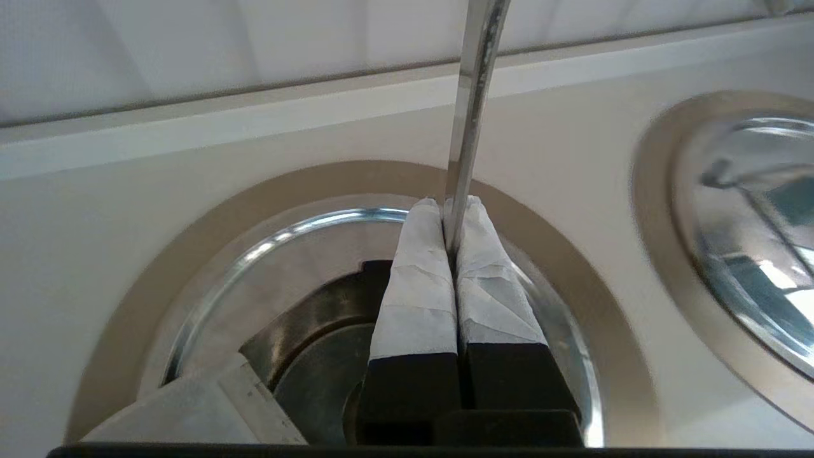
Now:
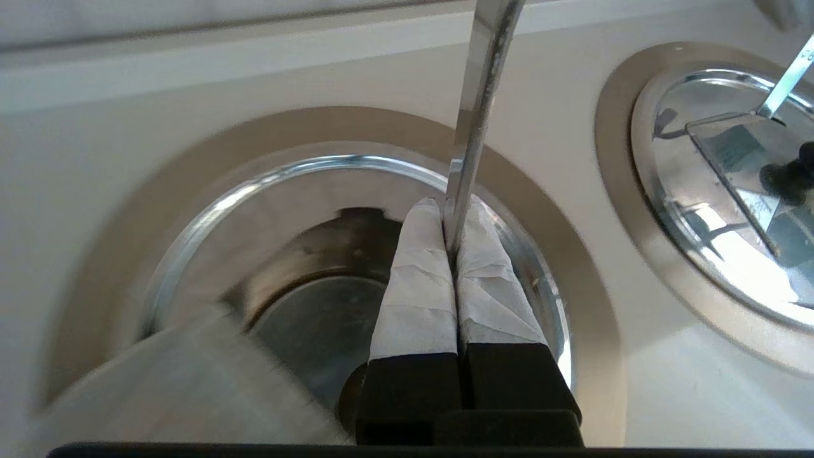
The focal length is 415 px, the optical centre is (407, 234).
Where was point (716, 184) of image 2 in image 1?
[772, 241]
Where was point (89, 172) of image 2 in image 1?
[138, 222]
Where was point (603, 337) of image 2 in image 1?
[639, 406]
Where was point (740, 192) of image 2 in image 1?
[802, 250]
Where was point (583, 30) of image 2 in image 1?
[619, 83]
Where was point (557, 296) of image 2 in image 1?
[586, 358]
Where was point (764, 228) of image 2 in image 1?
out of view
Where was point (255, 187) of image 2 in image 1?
[283, 238]
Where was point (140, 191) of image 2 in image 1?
[180, 240]
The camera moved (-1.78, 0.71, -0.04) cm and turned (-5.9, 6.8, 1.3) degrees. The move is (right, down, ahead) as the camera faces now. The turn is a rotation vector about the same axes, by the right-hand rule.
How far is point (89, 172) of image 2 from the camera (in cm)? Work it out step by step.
In image 1: (138, 222)
Lens distortion: small
Without the rotation = (138, 222) rotated by (5.9, -6.8, -1.3) degrees = (58, 183)
Disparity in x = 58 - 89 = -31 px
Pixels from centre = 58 - 407 = -349 px
Depth = (focal length × move right - pixels from centre × move ahead) / disparity = (415 × (-1.78) - (-349) × (-0.04)) / (-31) = (-738.7 - 13.96) / (-31) = -752.66 / (-31) = 24.3 cm
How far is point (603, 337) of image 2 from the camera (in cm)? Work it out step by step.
In image 1: (639, 406)
Lens distortion: small
Without the rotation = (639, 406) rotated by (5.9, -6.8, -1.3) degrees = (575, 346)
Disparity in x = 575 - 603 = -28 px
Pixels from centre = 575 - 407 = 168 px
Depth = (focal length × move right - pixels from centre × move ahead) / disparity = (415 × (-1.78) - 168 × (-0.04)) / (-28) = (-738.7 - (-6.72)) / (-28) = -731.98 / (-28) = 26.1 cm
